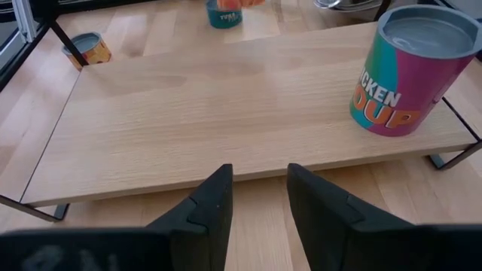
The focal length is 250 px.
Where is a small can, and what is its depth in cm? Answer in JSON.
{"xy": [427, 42], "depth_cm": 17.3}
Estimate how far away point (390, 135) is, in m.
0.221
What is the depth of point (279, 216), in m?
0.231
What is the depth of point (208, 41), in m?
0.422
